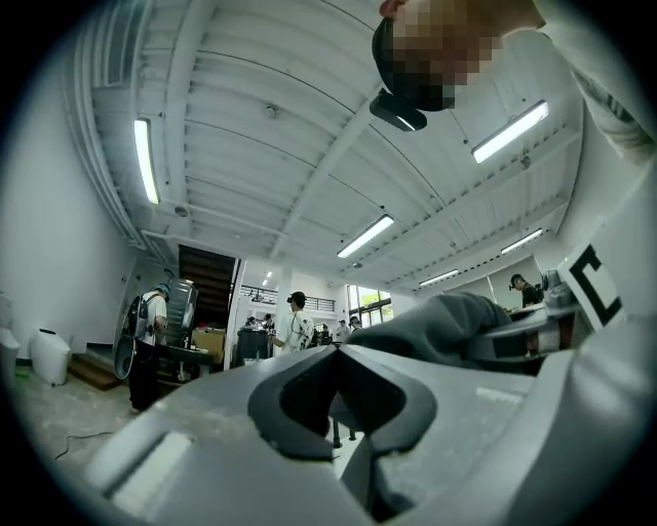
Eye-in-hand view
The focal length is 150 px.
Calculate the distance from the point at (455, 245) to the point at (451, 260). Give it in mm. The distance is about 566mm.
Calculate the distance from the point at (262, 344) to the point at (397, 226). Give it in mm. The distance is about 3233mm.
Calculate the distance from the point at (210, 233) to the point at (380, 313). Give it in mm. The distance is about 5095mm.
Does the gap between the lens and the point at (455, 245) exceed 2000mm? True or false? true
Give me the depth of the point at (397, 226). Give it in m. The depth is 2.489m.
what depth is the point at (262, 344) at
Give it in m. The depth is 2.551m.
